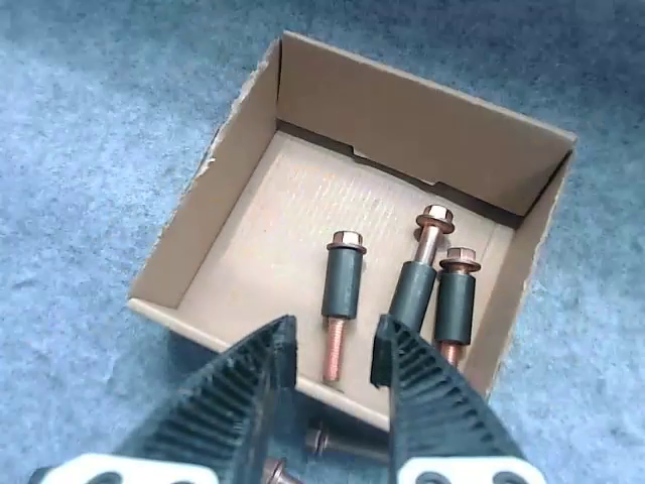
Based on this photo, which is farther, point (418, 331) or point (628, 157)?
point (628, 157)

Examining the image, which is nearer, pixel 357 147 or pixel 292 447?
pixel 292 447

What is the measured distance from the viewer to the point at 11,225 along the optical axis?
258mm

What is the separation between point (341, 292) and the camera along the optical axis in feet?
0.730

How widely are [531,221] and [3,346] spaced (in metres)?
0.279

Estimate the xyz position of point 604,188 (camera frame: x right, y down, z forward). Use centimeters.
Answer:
(15.1, -3.0, 25.5)

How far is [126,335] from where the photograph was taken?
0.782 feet

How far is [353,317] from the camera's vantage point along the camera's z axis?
8.78 inches

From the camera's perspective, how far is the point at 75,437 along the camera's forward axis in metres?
0.224

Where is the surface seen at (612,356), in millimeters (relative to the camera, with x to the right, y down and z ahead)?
(139, 57, 229)

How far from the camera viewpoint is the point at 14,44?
296mm

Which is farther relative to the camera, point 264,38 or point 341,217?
point 264,38

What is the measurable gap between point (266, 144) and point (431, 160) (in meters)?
0.094

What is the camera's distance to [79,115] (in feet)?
0.913

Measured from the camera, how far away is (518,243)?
23.0cm

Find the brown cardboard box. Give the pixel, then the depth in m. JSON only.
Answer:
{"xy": [423, 121], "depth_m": 0.225}

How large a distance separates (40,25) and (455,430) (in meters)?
0.353

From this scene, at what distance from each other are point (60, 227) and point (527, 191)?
0.253 meters
